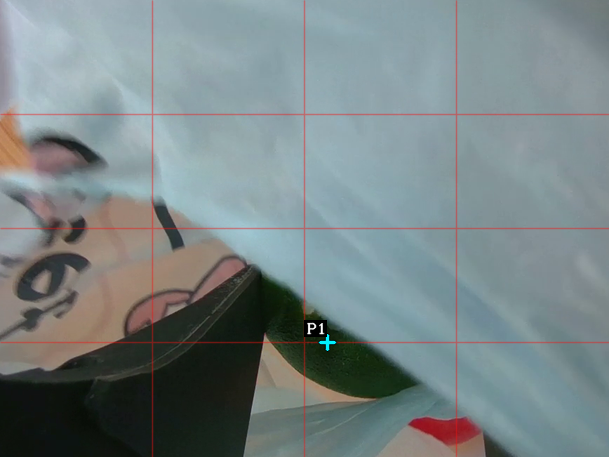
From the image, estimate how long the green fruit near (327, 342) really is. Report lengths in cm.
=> 4.3
